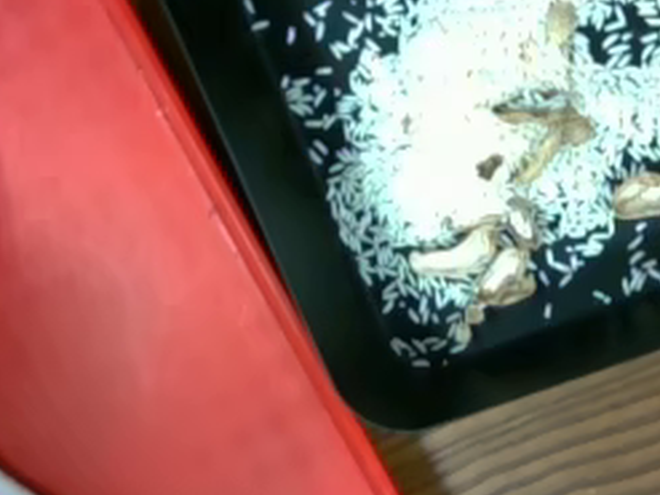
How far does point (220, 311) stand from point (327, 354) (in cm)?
6.0

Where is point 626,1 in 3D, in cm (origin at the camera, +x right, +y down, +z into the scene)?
(9.7, -8.0, 27.4)

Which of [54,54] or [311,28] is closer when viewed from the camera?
[311,28]

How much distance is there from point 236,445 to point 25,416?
94 mm

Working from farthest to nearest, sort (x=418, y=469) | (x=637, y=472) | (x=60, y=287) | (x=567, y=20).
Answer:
1. (x=60, y=287)
2. (x=418, y=469)
3. (x=637, y=472)
4. (x=567, y=20)

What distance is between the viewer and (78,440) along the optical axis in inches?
14.62

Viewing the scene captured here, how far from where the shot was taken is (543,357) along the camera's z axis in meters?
0.296

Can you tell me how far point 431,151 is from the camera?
300 mm

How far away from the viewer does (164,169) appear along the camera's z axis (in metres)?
0.339

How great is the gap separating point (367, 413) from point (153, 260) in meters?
0.108

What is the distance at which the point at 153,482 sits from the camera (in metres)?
0.364

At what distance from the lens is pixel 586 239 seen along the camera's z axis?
0.291 m

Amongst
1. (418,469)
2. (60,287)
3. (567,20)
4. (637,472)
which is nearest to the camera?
(567,20)

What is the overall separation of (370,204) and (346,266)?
2.4 centimetres

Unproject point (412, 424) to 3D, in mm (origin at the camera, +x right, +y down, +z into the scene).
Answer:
(29, 60, 294)

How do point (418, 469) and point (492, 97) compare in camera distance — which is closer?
point (492, 97)

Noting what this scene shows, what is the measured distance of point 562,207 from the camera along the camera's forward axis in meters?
0.291

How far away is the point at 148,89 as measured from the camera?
335 mm

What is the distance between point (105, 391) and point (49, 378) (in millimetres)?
25

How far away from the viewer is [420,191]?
0.305 metres

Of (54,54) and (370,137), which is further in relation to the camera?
(54,54)

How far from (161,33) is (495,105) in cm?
12.7

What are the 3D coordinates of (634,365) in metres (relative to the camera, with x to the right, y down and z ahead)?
(0.108, 0.042, 0.296)
